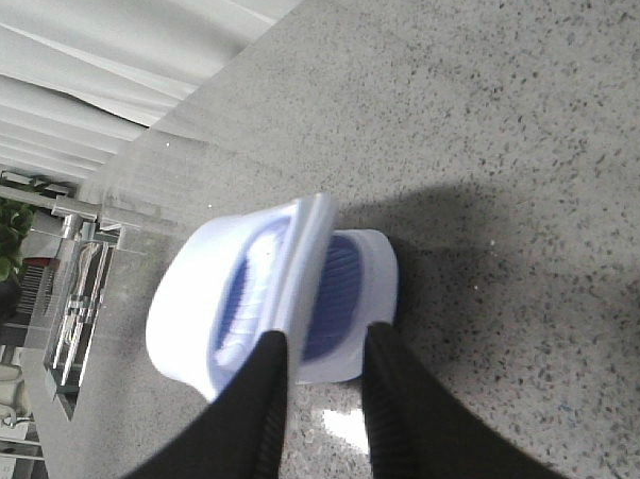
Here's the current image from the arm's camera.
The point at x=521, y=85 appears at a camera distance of 9.1 inches.
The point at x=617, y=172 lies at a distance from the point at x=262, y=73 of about 15.6 inches.
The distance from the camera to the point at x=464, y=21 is 10.8 inches.
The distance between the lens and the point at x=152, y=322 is 9.9 inches.
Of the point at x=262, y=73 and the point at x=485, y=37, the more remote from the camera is the point at x=262, y=73.
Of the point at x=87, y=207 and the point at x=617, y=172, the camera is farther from the point at x=87, y=207.
